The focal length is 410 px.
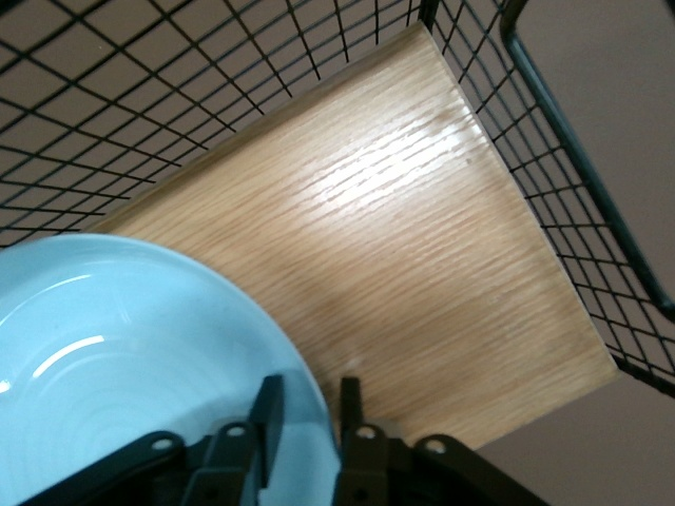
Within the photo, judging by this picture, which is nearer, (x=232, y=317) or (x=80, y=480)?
(x=80, y=480)

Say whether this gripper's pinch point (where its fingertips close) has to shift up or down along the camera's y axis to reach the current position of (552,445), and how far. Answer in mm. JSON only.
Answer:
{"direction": "down", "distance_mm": 86}

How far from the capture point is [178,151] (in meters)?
0.323

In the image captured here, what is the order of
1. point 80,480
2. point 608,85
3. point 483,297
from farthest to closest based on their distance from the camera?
point 608,85 > point 483,297 > point 80,480

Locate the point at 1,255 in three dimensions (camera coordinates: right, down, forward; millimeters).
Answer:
(-123, 0, 147)

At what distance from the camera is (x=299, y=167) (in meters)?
0.155

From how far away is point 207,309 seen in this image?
0.510 ft

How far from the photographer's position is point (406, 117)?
15.1cm

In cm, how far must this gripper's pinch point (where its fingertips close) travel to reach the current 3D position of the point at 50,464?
11.1

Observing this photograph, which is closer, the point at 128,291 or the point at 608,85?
the point at 128,291

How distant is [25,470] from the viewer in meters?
0.166

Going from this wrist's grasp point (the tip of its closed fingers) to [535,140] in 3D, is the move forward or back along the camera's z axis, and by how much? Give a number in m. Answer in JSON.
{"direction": "forward", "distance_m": 0.136}

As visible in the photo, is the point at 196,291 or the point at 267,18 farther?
the point at 267,18

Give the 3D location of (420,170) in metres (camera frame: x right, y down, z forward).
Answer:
(0.030, -0.031, 0.152)

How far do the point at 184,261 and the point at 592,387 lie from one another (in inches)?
6.26

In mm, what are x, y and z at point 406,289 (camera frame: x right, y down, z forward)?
(25, 13, 155)

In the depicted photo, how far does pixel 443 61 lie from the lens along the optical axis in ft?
0.491

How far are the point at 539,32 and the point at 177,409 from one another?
33.6 cm

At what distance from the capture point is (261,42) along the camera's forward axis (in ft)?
1.027

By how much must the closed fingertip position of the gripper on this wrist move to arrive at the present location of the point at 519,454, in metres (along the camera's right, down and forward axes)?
(0.149, 0.095, 0.148)

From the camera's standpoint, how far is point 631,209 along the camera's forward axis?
0.296 m

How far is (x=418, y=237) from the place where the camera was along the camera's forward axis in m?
0.153

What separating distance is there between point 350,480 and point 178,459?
0.165ft

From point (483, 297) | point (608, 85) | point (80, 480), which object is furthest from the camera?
point (608, 85)

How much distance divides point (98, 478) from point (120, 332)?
0.072 metres

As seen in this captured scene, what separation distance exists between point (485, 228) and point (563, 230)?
189mm

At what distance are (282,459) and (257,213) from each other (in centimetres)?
9.6
